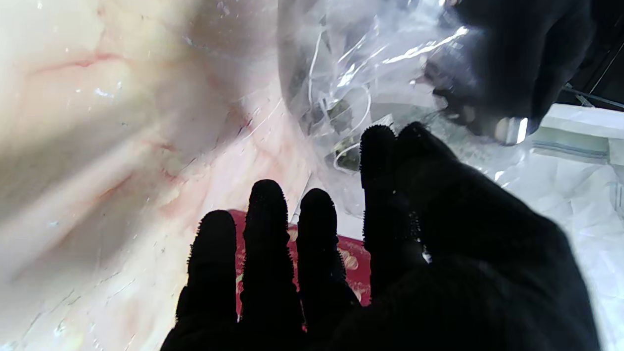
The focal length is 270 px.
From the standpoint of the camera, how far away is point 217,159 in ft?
0.878

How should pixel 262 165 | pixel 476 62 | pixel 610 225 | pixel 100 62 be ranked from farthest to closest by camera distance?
pixel 610 225
pixel 262 165
pixel 476 62
pixel 100 62

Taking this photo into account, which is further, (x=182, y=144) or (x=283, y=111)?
(x=283, y=111)

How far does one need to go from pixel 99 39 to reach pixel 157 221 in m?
0.125

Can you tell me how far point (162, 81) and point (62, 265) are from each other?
12.0cm

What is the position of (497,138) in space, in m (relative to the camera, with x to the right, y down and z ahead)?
(0.124, -0.025, 0.178)

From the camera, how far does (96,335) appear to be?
0.573 ft

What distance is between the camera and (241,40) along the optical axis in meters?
0.260

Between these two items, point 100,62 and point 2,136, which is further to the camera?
point 100,62

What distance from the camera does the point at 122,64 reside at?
0.494 ft

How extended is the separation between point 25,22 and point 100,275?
137mm

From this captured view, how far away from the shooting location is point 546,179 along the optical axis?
65.3cm

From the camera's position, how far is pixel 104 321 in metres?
0.179

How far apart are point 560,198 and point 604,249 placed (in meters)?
0.132

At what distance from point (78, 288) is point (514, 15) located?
29.2 cm

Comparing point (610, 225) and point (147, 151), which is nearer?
point (147, 151)

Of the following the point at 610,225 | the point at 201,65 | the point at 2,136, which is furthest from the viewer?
the point at 610,225

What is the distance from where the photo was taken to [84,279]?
6.24 inches

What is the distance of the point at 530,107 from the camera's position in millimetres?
163

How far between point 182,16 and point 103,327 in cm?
21.3

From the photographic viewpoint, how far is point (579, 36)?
14.8 centimetres

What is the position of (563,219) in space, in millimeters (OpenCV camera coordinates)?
(551, 97, 576)

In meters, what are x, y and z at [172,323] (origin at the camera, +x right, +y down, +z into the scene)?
(-0.131, 0.138, 0.256)
